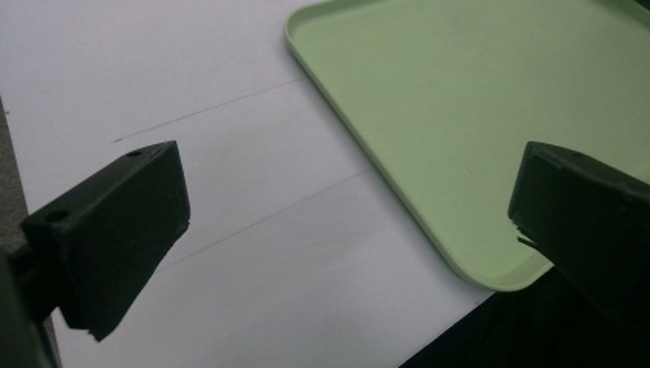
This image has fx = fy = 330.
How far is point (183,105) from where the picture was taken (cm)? Its depth is about 23.1 centimeters.
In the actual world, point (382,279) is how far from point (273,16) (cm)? 23.6 centimeters
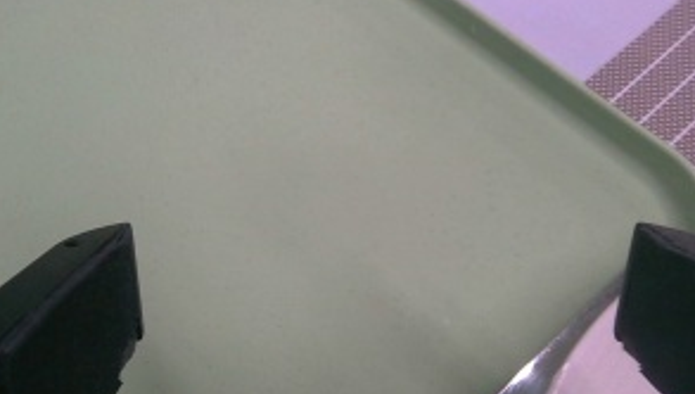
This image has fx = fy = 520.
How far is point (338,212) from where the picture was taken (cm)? Its depth is about 18.4 centimeters.
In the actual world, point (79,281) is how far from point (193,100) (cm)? 14.6 centimeters
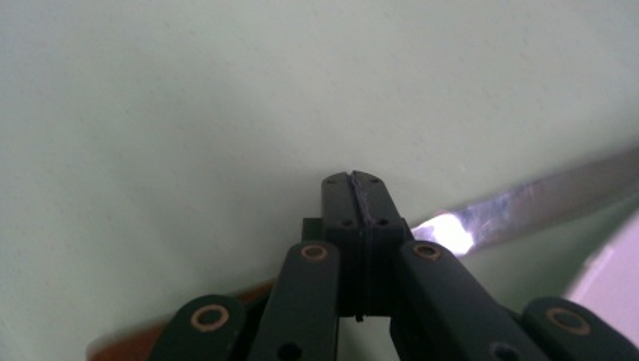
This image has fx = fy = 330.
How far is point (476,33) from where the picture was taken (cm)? Its depth is about 11.1 centimeters.
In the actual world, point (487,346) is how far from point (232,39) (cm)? 11.7 centimeters
